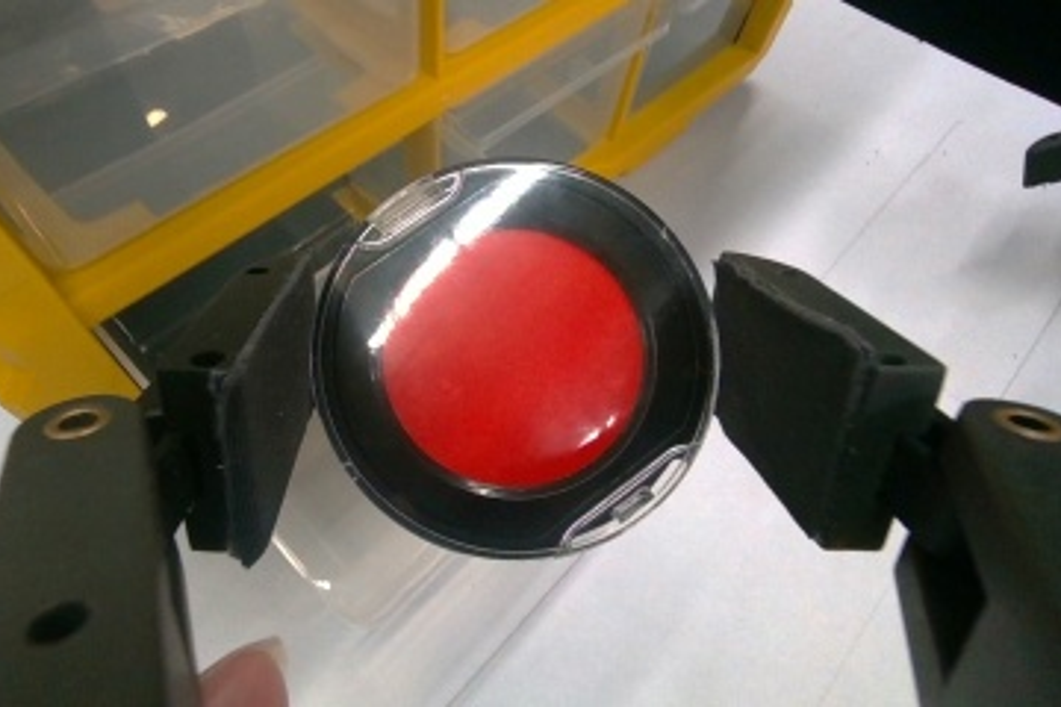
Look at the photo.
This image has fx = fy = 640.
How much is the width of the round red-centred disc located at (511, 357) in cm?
3.6
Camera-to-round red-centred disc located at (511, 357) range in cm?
8.9
